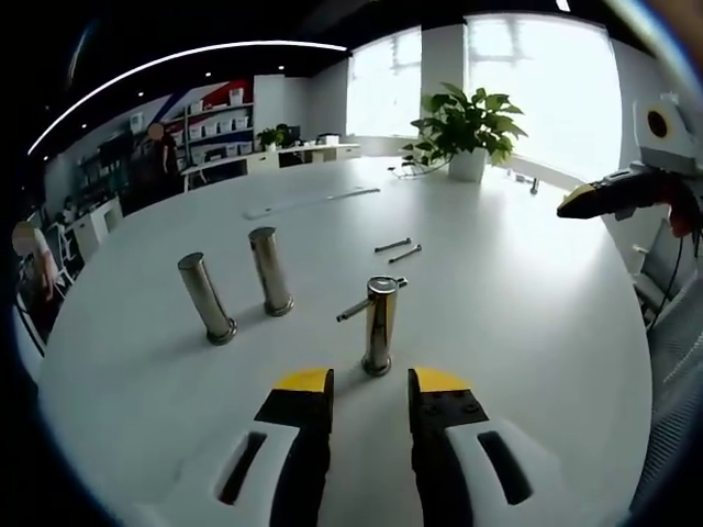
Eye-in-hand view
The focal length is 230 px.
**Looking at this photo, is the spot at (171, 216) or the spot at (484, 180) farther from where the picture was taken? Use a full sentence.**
When the spot at (171, 216) and the spot at (484, 180) are compared by camera distance, the farther is the spot at (484, 180).

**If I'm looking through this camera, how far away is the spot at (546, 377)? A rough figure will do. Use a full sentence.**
In camera coordinates, the spot at (546, 377) has a depth of 12 centimeters.

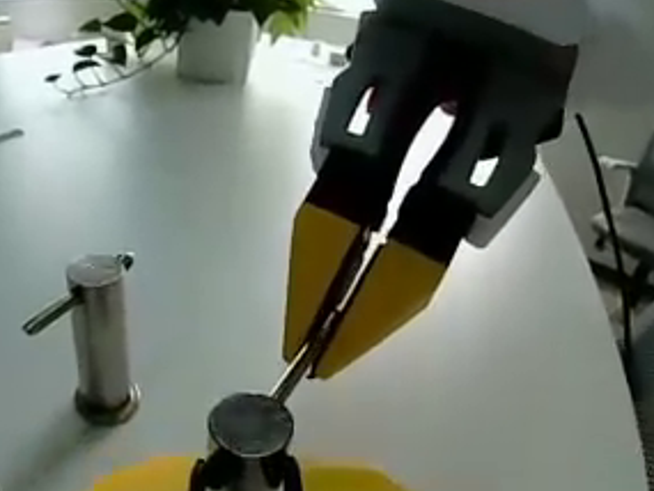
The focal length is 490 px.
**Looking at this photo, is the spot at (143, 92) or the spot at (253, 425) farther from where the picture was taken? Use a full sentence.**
When the spot at (143, 92) and the spot at (253, 425) are compared by camera distance, the farther is the spot at (143, 92).

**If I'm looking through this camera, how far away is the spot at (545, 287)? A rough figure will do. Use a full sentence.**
In camera coordinates, the spot at (545, 287) has a depth of 34 centimeters.

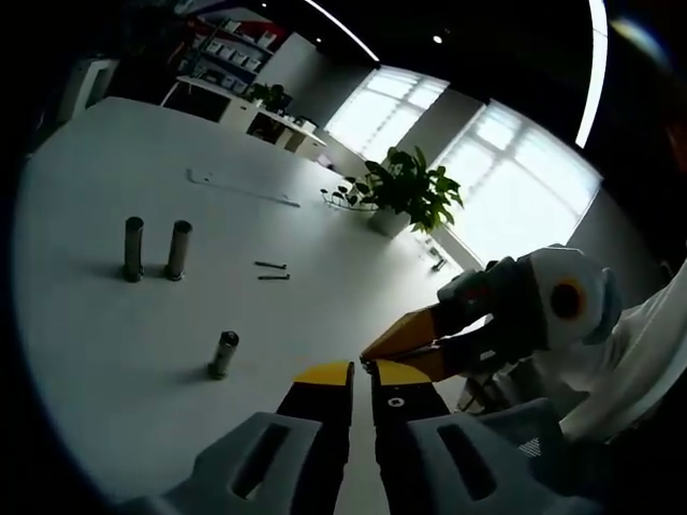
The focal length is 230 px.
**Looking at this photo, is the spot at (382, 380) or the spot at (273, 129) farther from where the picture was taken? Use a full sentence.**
When the spot at (382, 380) and the spot at (273, 129) are compared by camera distance, the farther is the spot at (273, 129).

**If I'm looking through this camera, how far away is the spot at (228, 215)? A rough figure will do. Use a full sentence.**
In camera coordinates, the spot at (228, 215) has a depth of 34 centimeters.

